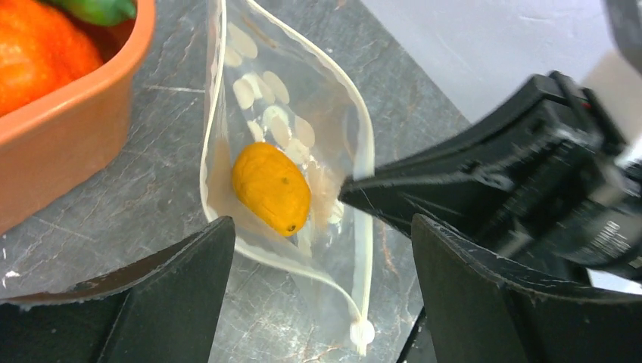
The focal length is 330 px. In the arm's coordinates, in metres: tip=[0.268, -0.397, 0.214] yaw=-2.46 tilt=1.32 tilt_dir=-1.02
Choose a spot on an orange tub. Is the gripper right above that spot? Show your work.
Orange tub: pixel (63, 135)
Going straight down, the gripper lands at: (230, 277)
Error right in the picture: about -0.124 m
Error up in the picture: about 0.055 m
Picture right, in the arm's axes = (cos(yaw), sin(yaw)) = (cos(-2.46), sin(-2.46)) = (-0.777, -0.630)
Picture up, in the arm's axes = (-sin(yaw), cos(yaw)) = (0.630, -0.777)
Move = error right * picture right + error up * picture up = -0.124 * (-0.777, -0.630) + 0.055 * (0.630, -0.777) = (0.131, 0.035) m
New position = tip + move = (0.268, -0.397) + (0.131, 0.035) = (0.399, -0.362) m
Length of the move = sqrt(0.131^2 + 0.035^2) = 0.136 m
Lined up (within 0.02 m)? 0.136 >= 0.02, so no
